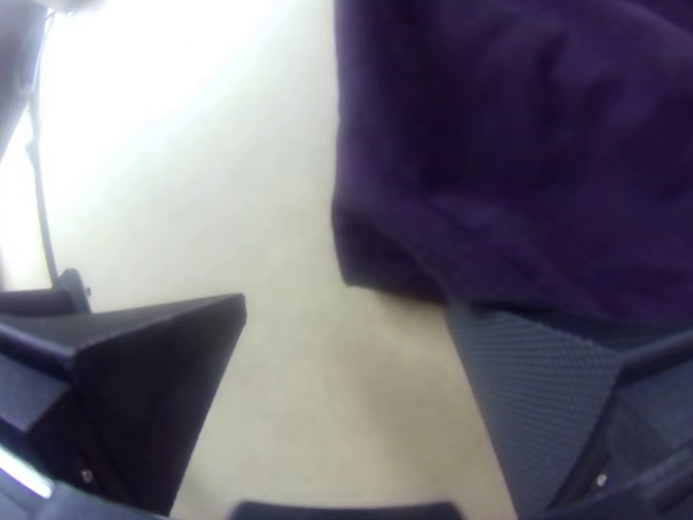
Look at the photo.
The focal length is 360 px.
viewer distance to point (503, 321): 79 mm
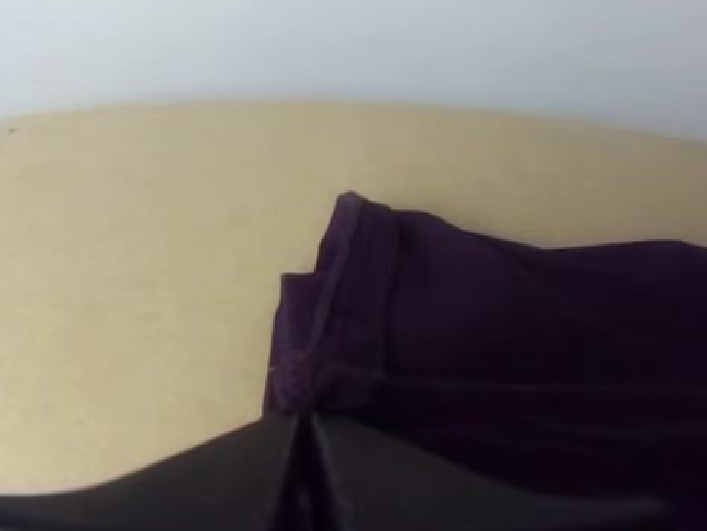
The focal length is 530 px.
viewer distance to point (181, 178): 297 mm
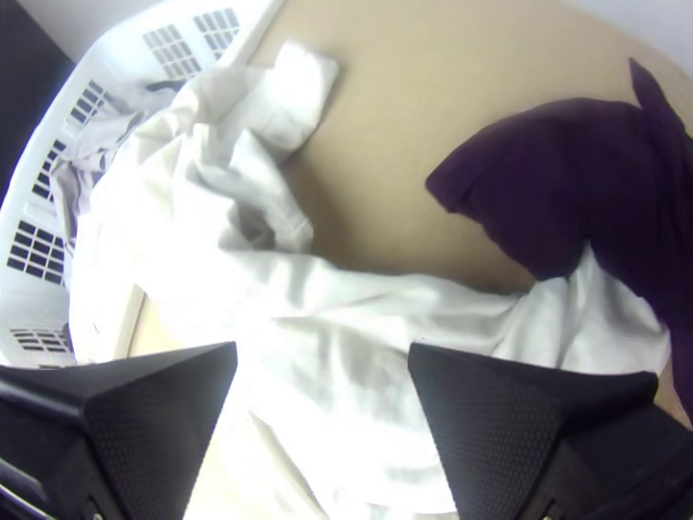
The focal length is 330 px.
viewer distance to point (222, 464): 169 mm
